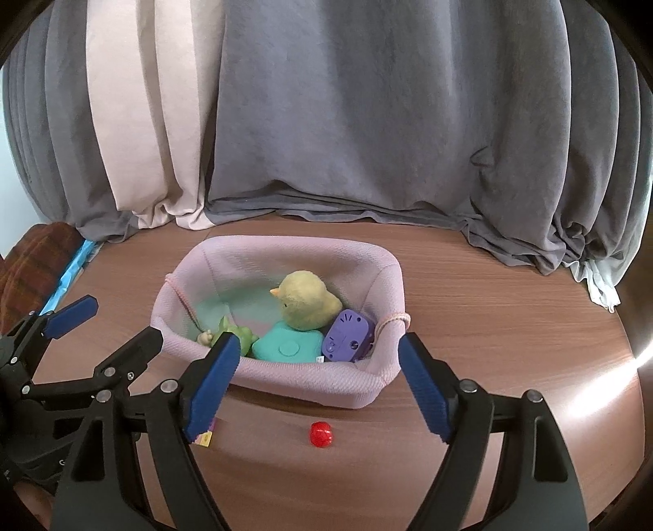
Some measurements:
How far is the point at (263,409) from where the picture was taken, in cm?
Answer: 24.0 cm
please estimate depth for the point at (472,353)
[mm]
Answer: 266 mm
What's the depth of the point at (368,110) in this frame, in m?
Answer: 0.345 m
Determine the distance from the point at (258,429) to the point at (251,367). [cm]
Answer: 11.7 cm
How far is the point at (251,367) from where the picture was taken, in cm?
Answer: 16.7 cm
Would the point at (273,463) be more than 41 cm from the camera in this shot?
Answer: nope
